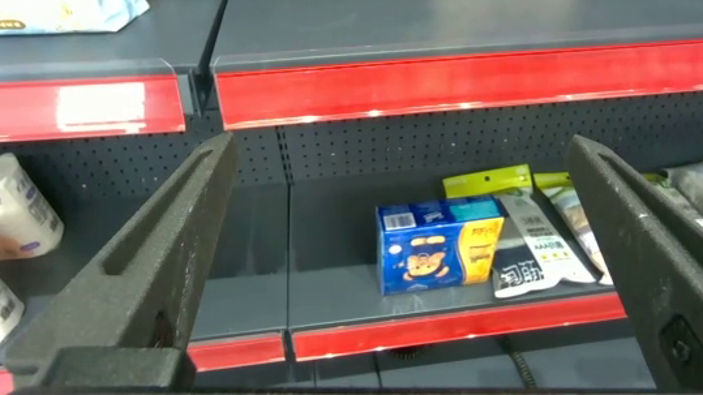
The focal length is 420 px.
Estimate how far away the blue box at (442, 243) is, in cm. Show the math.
Actual span: about 16.2 cm
Opposite edges: (379, 251), (497, 237)
Apparent span = sqrt((497 - 379)^2 + (251 - 237)^2) = 119 px
Depth = focal length * actual span / apparent span = 420 * 16.2 / 119 = 57.2 cm
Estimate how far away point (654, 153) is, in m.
0.862
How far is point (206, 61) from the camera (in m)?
0.307
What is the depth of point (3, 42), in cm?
31.6
